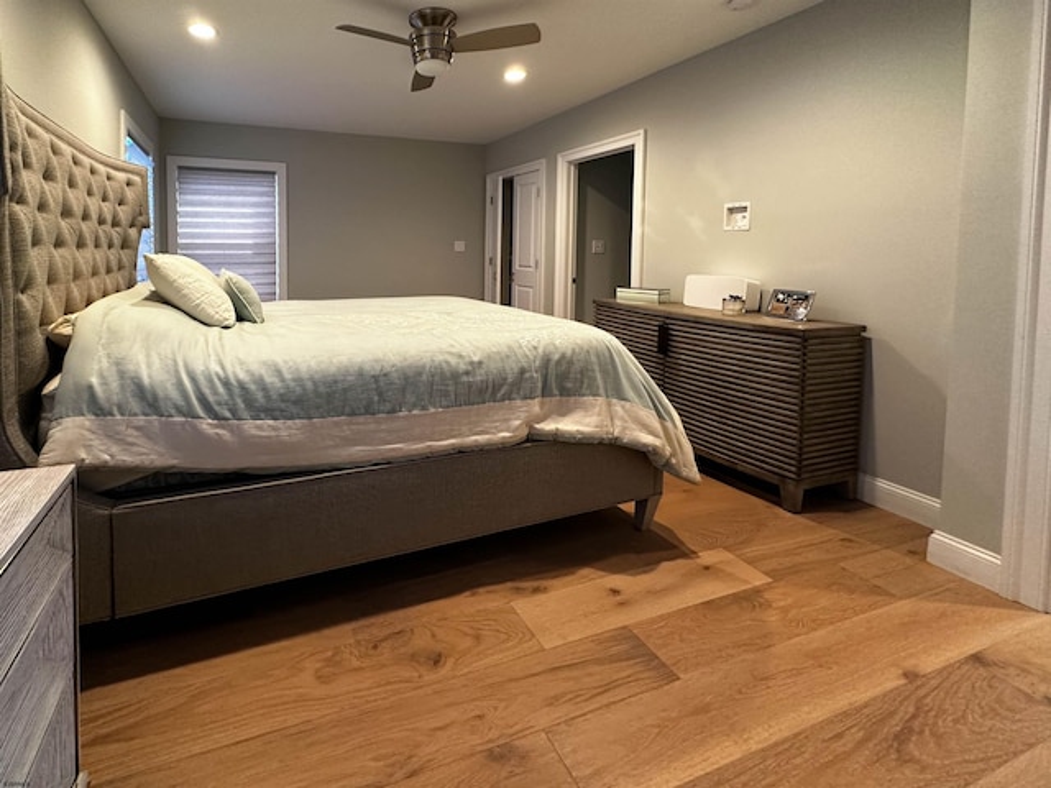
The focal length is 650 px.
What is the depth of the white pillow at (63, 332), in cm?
172.0
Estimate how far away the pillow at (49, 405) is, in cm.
158.9
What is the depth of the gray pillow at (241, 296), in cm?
239.1
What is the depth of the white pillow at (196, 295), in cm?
211.3
